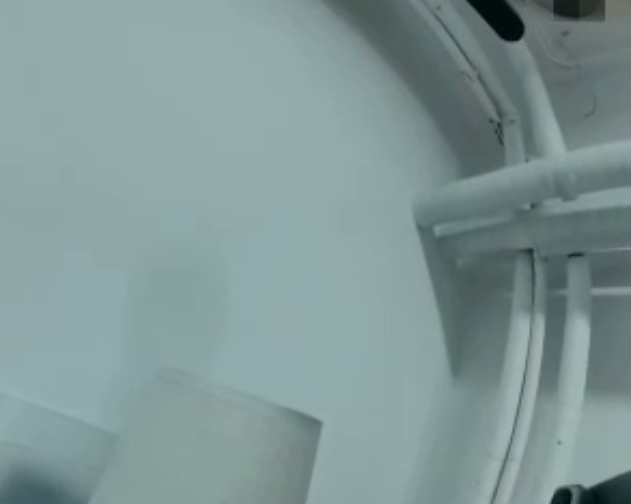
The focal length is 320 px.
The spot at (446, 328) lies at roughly 132.3 centimetres from the camera.
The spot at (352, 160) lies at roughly 109.2 centimetres from the camera.
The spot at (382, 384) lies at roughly 95.5 centimetres from the camera.
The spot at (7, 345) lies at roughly 34.2 centimetres from the camera.
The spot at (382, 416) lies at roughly 93.1 centimetres from the camera.
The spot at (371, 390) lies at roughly 91.2 centimetres from the camera.
